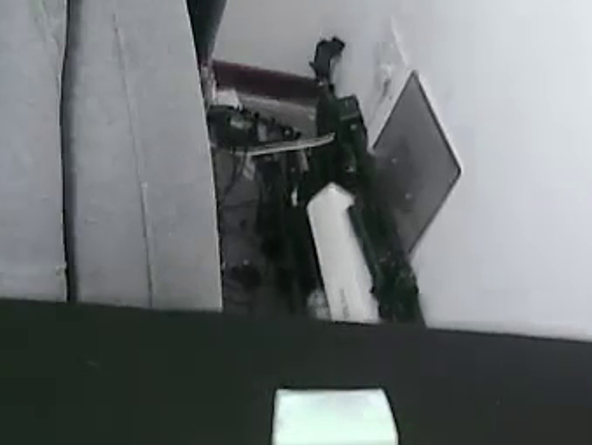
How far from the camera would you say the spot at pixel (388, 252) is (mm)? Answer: around 1318 mm
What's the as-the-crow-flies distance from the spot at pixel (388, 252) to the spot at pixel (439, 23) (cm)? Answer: around 40.2 cm
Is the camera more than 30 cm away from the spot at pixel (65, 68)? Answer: yep
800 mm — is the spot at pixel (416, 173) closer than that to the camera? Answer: nope
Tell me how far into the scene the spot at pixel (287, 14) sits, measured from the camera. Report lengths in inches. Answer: around 68.4 in
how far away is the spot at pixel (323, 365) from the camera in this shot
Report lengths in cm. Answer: around 44.7 cm
